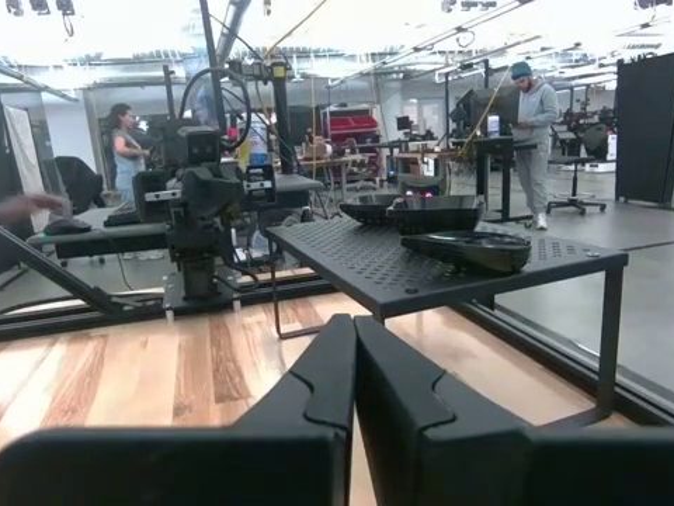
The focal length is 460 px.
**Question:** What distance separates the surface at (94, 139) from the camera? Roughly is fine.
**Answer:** It's 438 cm away.

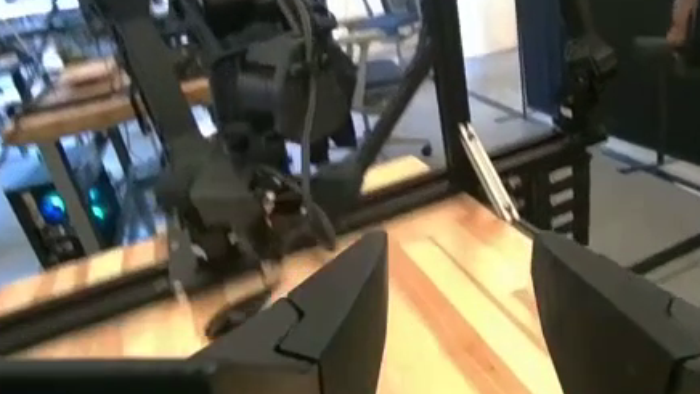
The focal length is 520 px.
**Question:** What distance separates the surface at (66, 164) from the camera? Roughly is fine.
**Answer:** It's 196 cm away.

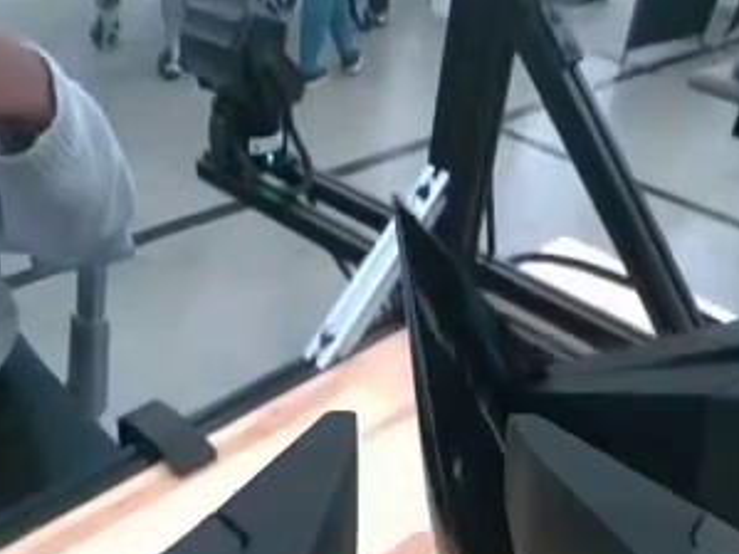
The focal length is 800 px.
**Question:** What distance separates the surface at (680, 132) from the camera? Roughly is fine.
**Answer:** It's 296 cm away.

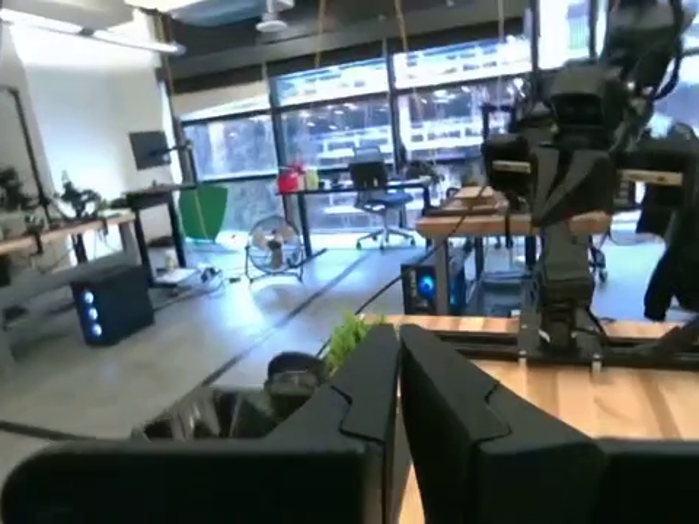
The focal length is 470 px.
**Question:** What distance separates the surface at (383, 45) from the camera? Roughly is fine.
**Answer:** It's 480 cm away.

